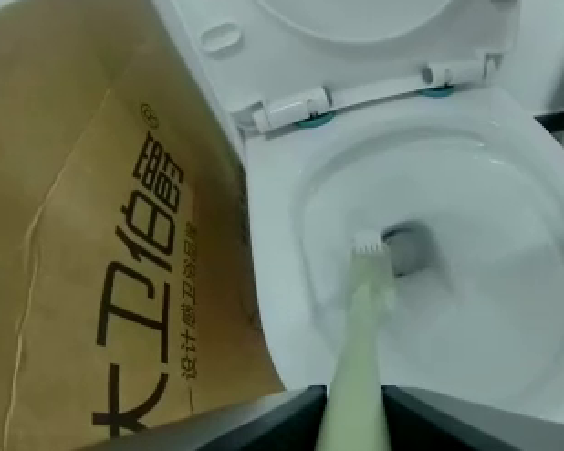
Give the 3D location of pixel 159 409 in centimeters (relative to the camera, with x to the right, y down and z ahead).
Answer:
(-10.7, 14.6, 19.7)

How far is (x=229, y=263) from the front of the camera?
15.76 inches

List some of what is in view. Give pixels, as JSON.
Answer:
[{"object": "brush", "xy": [358, 344]}]

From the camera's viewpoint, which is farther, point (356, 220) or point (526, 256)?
point (356, 220)

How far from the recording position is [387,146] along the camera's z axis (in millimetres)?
341

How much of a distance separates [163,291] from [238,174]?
0.31 meters

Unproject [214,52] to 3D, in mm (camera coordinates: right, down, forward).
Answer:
(-70, -166, 254)

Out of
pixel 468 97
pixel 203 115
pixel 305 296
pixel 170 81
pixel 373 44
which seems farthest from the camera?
pixel 203 115

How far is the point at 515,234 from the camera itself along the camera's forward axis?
0.828ft

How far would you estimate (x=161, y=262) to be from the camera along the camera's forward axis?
28.0 cm

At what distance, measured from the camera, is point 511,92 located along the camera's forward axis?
0.56 meters

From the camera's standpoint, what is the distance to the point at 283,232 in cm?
26.1

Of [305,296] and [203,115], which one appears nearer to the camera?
[305,296]

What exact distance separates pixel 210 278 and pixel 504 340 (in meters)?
0.35

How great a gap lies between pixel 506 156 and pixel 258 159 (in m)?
0.30

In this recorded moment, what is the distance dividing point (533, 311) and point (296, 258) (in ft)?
0.84

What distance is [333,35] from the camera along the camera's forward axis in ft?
0.82

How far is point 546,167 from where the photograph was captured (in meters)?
0.21
